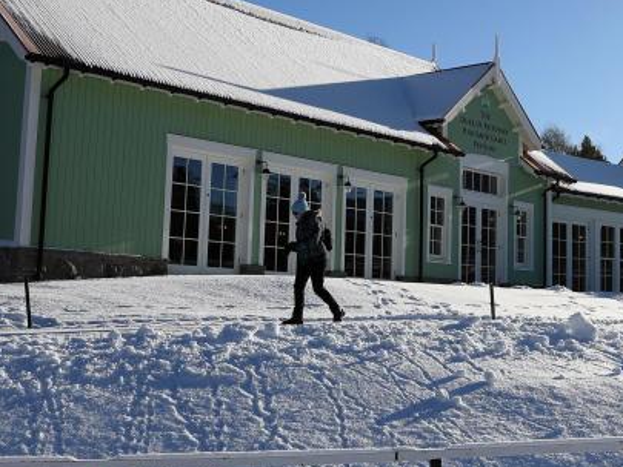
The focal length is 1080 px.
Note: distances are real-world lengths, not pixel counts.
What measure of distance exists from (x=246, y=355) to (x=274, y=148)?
9708 mm

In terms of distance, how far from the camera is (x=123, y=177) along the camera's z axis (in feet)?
57.6

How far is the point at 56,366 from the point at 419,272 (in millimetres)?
13314

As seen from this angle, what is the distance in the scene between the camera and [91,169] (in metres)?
17.2

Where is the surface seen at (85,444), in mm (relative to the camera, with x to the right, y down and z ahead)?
(-1624, 1526, 8101)

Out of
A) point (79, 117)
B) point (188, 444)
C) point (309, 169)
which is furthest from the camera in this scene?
point (309, 169)

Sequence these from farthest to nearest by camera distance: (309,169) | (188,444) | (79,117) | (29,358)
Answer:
(309,169) > (79,117) > (29,358) > (188,444)

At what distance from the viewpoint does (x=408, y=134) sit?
21768 millimetres

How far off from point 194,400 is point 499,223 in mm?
16429

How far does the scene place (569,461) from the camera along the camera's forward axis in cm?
824

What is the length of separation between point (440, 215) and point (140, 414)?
1503 centimetres

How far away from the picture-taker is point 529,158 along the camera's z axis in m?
25.8

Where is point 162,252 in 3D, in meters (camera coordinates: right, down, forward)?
(-2.41, 0.31, 18.01)

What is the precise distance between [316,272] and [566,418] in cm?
405

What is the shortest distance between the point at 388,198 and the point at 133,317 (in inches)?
380

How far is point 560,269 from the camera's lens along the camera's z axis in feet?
88.5

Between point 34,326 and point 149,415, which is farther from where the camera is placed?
point 34,326

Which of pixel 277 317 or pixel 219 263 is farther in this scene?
pixel 219 263

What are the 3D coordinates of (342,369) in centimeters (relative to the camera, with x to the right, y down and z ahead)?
(29, 124, 1000)

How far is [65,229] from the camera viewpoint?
16.9 m

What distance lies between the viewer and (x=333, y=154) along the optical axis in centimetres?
2059

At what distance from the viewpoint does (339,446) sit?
8.27 m

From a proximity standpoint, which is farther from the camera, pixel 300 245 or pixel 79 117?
pixel 79 117
